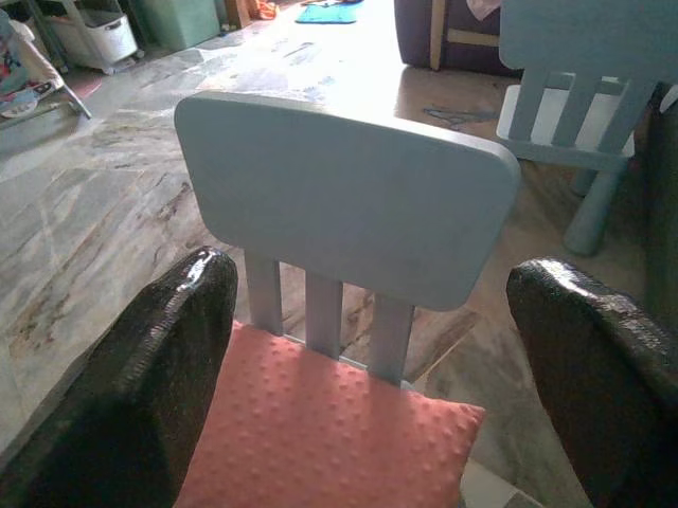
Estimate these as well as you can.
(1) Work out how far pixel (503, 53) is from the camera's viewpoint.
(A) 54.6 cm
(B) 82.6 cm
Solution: B
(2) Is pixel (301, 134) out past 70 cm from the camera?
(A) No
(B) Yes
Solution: A
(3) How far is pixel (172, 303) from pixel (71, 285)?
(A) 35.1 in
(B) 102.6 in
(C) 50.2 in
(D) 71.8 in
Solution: C
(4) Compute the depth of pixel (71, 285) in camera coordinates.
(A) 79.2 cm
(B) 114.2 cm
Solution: B
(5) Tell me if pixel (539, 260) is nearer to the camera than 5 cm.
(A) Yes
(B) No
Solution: B
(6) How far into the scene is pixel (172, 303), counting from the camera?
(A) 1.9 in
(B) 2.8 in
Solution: B
